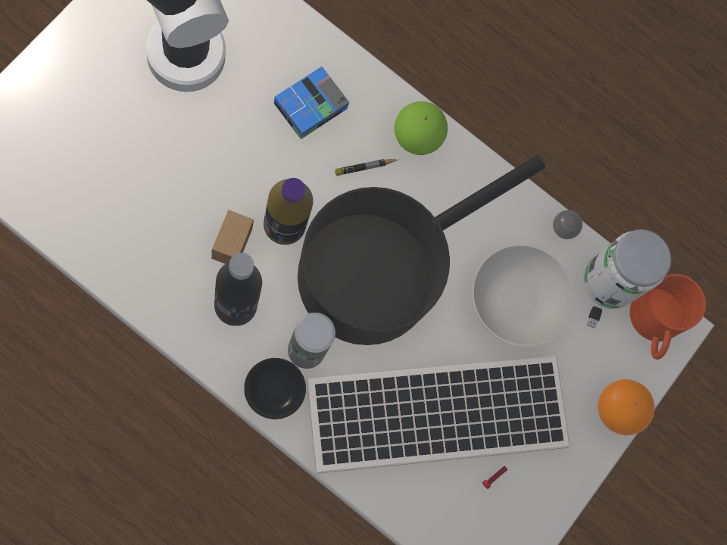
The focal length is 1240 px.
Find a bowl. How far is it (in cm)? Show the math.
Pixel: (275, 388)
Edge pixels: (244, 388), (305, 388)
Apparent size = 305 - 244 = 61 px
Physical size ≈ 8.4 cm
Depth = focal length * physical size / apparent size = 1240 * 8.4 / 61 = 170.8 cm
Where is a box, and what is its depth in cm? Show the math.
Pixel: (232, 237)
Edge pixels: (222, 263), (241, 215)
Apparent size = sqrt((241 - 222)^2 + (263 - 215)^2) = 52 px
Physical size ≈ 7.2 cm
Depth = focal length * physical size / apparent size = 1240 * 7.2 / 52 = 171.7 cm
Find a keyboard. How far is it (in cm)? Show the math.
Pixel: (436, 414)
Edge pixels: (311, 426), (562, 400)
Apparent size = sqrt((562 - 311)^2 + (426 - 400)^2) = 252 px
Physical size ≈ 35.8 cm
Depth = focal length * physical size / apparent size = 1240 * 35.8 / 252 = 176.2 cm
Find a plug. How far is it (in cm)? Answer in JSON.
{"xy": [594, 316], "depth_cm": 179.0}
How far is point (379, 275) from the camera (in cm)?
176.8
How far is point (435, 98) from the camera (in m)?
2.832
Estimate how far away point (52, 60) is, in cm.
178.6
